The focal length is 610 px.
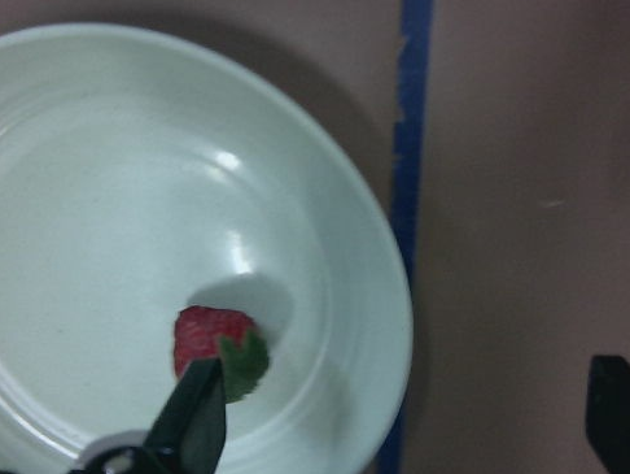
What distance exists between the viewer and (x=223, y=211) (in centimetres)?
21.0

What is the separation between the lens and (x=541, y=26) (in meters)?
0.178

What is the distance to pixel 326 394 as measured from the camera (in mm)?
228

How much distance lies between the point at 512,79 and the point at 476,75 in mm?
11

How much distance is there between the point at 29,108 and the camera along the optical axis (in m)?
0.202

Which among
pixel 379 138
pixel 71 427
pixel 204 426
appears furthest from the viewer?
pixel 71 427

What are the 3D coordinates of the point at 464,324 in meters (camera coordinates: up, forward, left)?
(-0.032, 0.219, -0.055)

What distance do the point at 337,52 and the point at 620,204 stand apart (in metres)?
0.105

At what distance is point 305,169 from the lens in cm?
19.2

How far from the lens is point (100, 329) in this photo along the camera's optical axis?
236mm

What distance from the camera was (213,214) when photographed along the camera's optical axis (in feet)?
0.693

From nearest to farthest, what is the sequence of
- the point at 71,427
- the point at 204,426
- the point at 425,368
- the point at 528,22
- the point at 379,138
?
the point at 204,426, the point at 528,22, the point at 379,138, the point at 425,368, the point at 71,427

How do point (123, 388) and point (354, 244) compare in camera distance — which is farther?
point (123, 388)

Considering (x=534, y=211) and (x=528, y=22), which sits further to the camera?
(x=534, y=211)

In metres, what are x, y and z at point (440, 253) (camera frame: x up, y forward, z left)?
(-0.006, 0.211, -0.044)

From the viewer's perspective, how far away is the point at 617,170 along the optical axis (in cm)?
19.1

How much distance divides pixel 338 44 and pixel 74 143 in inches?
3.70

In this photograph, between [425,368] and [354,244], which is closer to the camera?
[354,244]

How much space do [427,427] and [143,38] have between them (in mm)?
173

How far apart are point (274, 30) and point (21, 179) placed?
4.02 inches

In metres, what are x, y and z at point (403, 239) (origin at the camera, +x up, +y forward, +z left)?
(-0.001, 0.210, -0.031)

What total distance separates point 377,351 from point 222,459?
0.086 meters

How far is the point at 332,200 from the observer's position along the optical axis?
0.194 m
